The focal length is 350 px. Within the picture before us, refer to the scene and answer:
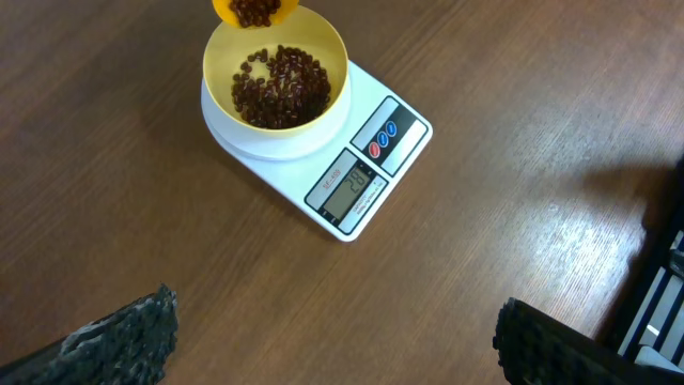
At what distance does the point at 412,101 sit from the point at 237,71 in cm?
18.5

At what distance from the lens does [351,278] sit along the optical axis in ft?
1.107

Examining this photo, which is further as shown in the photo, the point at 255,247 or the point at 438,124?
the point at 438,124

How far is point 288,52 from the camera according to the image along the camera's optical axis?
333 millimetres

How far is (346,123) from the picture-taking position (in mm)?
347

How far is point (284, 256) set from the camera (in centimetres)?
33.7

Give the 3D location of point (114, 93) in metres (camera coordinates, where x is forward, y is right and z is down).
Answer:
(0.361, -0.239, -0.104)

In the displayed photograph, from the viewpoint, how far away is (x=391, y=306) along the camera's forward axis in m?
0.335

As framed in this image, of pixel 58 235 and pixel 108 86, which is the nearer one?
pixel 58 235

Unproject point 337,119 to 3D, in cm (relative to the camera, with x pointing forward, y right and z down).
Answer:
(33.3, -0.5, -7.1)

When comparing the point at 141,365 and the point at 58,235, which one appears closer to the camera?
the point at 141,365

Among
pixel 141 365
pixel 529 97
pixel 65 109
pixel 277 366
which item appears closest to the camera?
pixel 141 365

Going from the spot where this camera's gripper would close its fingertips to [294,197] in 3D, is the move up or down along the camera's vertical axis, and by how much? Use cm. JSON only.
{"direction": "up", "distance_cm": 3.0}

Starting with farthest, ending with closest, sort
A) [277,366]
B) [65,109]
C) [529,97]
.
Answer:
[529,97]
[65,109]
[277,366]

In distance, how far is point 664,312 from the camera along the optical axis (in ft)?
1.093

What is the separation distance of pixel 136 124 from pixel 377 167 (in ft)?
0.825

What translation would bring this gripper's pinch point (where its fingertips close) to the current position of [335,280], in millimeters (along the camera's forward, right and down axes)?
(240, -7, 51)

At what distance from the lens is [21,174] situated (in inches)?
13.20

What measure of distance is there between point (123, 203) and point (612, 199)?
1.682 ft

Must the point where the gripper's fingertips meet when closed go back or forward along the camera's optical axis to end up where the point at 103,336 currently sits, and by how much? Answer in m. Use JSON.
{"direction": "back", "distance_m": 0.027}

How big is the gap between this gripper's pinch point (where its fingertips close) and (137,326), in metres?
0.049

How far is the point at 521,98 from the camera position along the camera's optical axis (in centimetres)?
39.5

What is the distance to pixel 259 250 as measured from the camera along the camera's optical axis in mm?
336

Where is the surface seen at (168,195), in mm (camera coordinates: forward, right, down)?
(342, -172, 2)

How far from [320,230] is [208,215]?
110mm

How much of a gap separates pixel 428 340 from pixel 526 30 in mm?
376

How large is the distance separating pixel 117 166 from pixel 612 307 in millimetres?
523
